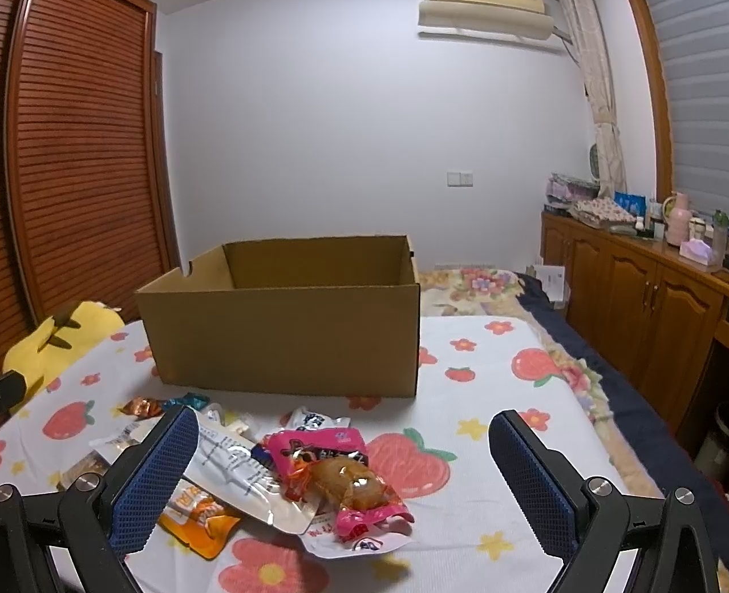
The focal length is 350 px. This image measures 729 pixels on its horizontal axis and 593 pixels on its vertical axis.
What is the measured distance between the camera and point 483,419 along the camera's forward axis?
1.006 ft

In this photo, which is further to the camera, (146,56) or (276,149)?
(276,149)

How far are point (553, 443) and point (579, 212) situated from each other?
5.921ft

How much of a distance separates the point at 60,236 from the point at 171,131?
166.8 centimetres

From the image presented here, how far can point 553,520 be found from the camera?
0.061m

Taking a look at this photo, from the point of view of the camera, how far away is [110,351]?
445 mm

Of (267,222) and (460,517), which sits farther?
(267,222)

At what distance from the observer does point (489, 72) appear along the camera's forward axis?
181.9 cm

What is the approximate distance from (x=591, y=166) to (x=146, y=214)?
2597mm

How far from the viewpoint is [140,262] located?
1.113 m

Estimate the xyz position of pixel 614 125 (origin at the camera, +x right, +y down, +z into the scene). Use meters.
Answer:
(1.480, -1.005, 1.496)

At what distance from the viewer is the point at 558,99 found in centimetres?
183.8

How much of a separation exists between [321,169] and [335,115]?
35.9 cm

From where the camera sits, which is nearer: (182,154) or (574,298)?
(574,298)

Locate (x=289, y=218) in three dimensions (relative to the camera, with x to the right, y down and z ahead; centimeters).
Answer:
(-47.9, -50.2, 219.0)

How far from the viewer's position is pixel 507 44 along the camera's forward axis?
1.735 metres

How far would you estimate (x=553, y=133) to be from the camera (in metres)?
1.926

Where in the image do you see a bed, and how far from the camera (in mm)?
(496, 283), 1409 mm

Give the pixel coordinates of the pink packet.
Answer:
(348, 483)
